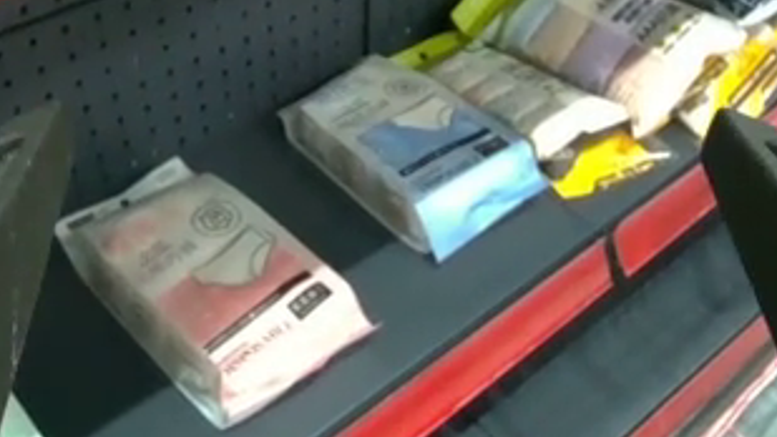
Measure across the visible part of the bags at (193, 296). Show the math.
Real span: about 12.0 cm
Edges: (140, 343), (279, 222)
Span in the image = sqrt((279 - 140)^2 + (343 - 222)^2) = 184 px
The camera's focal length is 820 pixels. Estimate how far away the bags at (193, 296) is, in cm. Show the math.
Distance = focal length * real span / span in the image = 820 * 12.0 / 184 = 53.5 cm
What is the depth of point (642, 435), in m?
0.902
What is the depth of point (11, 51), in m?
0.562
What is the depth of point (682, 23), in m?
0.669
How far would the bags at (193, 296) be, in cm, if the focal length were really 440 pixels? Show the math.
Distance = focal length * real span / span in the image = 440 * 12.0 / 184 = 28.7 cm
